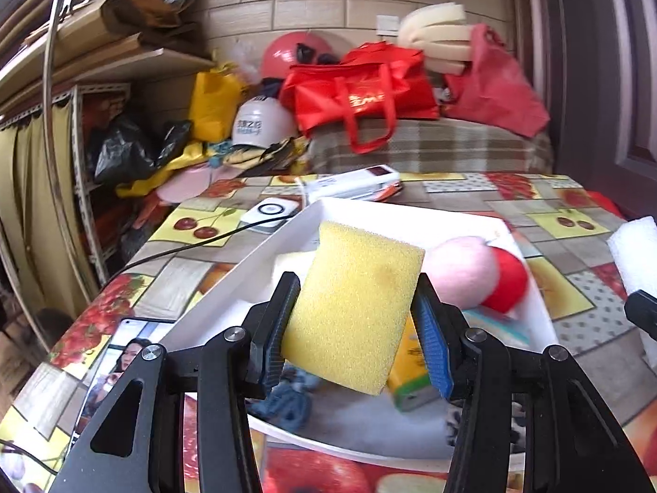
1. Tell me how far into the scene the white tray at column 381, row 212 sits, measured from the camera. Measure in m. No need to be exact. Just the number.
0.37
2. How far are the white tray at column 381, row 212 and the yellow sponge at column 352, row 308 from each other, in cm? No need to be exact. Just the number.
28
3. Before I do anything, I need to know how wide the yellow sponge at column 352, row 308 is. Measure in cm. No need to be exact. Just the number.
4
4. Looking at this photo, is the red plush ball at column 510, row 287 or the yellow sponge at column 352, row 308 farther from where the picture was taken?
red plush ball
